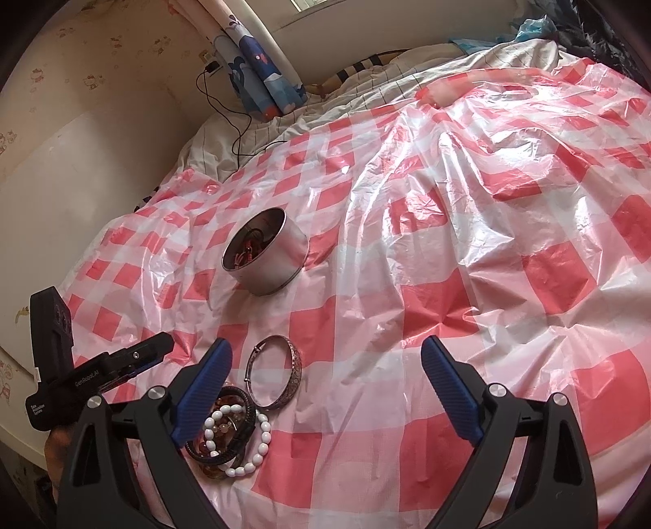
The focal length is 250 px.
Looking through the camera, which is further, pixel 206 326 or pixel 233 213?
pixel 233 213

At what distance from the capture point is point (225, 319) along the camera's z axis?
0.943 feet

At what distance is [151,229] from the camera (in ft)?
1.603

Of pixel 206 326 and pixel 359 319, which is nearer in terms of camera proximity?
pixel 359 319

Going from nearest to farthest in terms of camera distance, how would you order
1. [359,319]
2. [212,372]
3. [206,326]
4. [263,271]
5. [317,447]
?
[212,372], [317,447], [359,319], [263,271], [206,326]

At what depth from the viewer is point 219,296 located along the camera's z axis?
32.5cm

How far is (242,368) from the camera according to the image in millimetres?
223

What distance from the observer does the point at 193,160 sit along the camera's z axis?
703 millimetres

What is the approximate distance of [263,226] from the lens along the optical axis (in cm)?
32.2

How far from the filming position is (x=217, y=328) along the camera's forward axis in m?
0.285

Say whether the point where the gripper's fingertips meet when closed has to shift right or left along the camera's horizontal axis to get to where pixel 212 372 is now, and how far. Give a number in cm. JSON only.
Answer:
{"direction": "left", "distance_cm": 4.8}

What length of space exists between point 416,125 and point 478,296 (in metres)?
0.347

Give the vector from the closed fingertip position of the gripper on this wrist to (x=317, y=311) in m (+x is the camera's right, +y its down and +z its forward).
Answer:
(-0.010, -0.003, 0.090)

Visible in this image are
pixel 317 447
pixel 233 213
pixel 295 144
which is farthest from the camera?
pixel 295 144

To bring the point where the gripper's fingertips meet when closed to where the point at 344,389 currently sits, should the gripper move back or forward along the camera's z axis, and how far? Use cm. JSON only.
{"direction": "forward", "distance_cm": 2.4}

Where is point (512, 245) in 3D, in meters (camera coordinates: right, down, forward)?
(0.147, -0.022, 0.158)

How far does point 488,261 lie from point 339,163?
32.6cm

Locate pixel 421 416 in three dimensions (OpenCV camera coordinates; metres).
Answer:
(0.052, 0.079, 0.116)

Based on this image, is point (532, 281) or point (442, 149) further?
point (442, 149)

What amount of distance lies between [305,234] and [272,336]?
142 mm

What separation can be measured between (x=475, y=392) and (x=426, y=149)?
12.63 inches

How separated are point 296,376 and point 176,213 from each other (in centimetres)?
58.3

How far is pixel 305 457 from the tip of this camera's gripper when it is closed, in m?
0.085

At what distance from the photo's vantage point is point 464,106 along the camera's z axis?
0.335 meters

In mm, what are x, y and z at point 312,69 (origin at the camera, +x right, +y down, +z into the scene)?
(-61, -847, 784)

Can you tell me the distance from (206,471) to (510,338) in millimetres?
258

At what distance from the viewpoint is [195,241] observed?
462 millimetres
